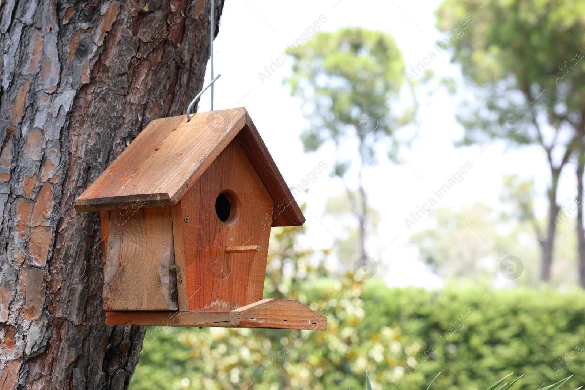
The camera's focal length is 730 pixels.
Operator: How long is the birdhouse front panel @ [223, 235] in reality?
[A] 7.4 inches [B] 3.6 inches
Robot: A
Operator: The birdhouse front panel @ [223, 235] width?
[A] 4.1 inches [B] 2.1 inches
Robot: A
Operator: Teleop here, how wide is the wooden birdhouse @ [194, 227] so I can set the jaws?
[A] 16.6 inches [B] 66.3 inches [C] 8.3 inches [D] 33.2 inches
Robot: C
